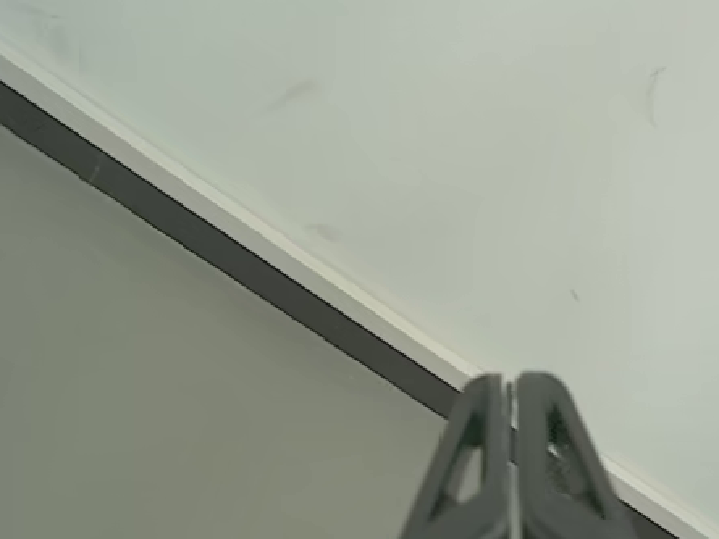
(1) Estimate the distance from the camera to the point at (x=181, y=434).
Solution: 0.631 metres
(2) depth of the point at (x=390, y=207)
Solution: 0.672 metres
(3) Work out how far the point at (x=235, y=273) is from the camera's viewpoint.
Solution: 0.759 metres
(4) In three-dimensional space, how far apart are the point at (x=390, y=207) and the point at (x=336, y=254)?
Solution: 0.075 metres
